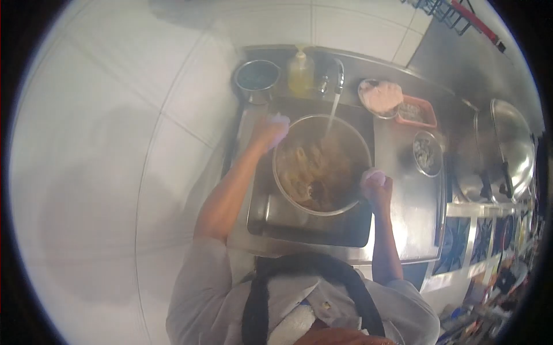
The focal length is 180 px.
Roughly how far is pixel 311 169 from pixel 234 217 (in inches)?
14.34

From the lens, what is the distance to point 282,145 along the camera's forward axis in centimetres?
64.4

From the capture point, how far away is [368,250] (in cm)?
49.9

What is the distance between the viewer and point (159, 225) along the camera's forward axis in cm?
32.7

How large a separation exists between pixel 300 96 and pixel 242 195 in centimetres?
43.5

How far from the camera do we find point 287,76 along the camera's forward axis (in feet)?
1.855

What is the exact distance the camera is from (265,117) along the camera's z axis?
1.588ft

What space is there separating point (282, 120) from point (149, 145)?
0.360 meters

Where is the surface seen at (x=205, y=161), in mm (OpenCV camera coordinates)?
(-230, -40, 512)

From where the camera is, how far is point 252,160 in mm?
415

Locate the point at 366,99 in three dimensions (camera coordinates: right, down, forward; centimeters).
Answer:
(30.2, -26.4, 52.4)

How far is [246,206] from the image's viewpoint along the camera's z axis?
1.843 feet

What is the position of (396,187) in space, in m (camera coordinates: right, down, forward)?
(0.435, 0.049, 0.555)

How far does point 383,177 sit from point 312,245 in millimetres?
309

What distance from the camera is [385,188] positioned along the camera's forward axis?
0.429m

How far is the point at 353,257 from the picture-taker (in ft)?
1.692
